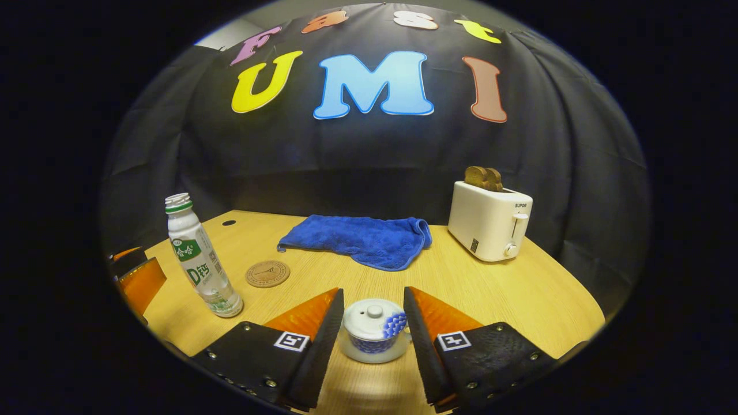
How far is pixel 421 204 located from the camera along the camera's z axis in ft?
1.880

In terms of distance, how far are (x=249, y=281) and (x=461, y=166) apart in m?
0.643

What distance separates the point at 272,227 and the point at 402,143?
50.2cm

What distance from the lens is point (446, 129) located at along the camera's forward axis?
0.479m

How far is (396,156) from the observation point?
0.526m

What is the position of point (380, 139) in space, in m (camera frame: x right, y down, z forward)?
(0.029, -0.252, 0.512)

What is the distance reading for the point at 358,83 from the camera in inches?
17.76

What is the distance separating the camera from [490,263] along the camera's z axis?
12.72 inches

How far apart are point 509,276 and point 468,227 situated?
0.554ft

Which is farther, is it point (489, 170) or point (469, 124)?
point (469, 124)

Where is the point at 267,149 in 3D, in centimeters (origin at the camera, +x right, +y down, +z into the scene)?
(-37.5, -26.2, 55.6)

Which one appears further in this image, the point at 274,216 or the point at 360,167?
the point at 274,216

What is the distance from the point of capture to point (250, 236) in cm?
44.9

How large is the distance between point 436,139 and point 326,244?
0.457 m

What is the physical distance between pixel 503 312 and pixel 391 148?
0.529m

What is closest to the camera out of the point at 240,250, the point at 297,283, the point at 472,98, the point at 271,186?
the point at 297,283

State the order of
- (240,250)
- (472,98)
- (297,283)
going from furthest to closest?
(472,98) > (240,250) > (297,283)

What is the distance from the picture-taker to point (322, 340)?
0.225 feet

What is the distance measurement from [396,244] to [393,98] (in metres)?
0.476

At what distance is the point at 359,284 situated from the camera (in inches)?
11.20

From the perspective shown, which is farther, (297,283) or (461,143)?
(461,143)

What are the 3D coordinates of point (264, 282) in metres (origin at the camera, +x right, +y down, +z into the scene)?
(-0.182, 0.135, 0.257)

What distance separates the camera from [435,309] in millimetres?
98
